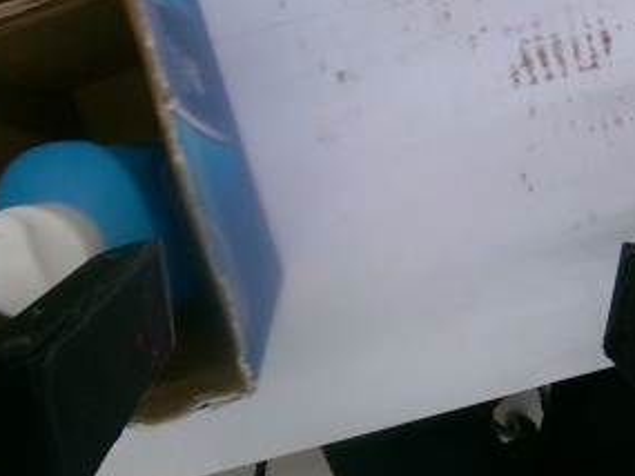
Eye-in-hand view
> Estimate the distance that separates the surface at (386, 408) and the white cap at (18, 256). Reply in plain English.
Around 296 millimetres, point to point.
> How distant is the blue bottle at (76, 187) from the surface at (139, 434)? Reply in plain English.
Around 267 millimetres, point to point.
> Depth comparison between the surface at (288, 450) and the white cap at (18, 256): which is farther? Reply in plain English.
The surface at (288, 450) sits farther back.
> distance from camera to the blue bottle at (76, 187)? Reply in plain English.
Roughly 155 millimetres from the viewpoint.
